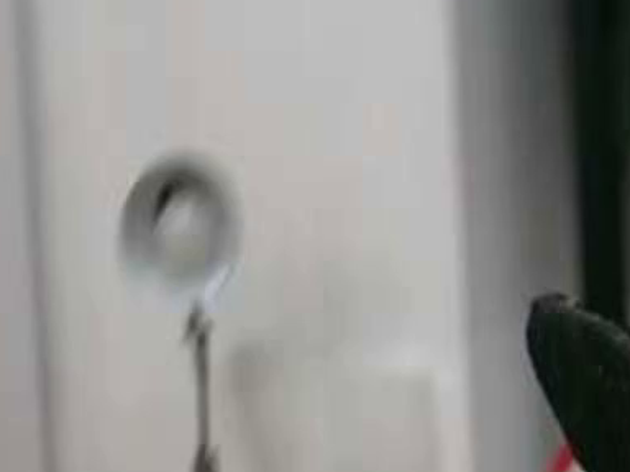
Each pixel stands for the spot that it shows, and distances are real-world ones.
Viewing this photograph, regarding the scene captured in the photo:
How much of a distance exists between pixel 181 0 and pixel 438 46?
0.43 metres

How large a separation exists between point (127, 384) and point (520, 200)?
2.210ft

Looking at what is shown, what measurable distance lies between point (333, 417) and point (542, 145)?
1.097 feet

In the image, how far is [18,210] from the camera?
139.3cm

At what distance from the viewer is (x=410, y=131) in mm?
920

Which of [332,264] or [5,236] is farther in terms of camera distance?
[5,236]

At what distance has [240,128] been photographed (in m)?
1.10

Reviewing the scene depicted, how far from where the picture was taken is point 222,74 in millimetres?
1111

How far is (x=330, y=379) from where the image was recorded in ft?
3.32

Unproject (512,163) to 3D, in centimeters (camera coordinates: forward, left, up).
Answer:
(93.5, -20.7, 5.8)

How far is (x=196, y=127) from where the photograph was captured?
1.15 meters

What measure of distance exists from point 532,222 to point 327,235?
0.743ft

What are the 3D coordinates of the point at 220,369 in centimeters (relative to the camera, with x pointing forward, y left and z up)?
(115.2, 13.6, -14.5)

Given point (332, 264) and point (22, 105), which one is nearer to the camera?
point (332, 264)

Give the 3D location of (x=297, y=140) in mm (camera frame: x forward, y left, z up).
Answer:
(1031, 25, 90)

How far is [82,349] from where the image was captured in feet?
4.54

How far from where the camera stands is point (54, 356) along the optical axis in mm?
1446

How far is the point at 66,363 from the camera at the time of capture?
1423 mm

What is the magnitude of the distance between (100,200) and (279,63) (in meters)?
0.44

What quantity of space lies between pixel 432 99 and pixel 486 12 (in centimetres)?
8.9
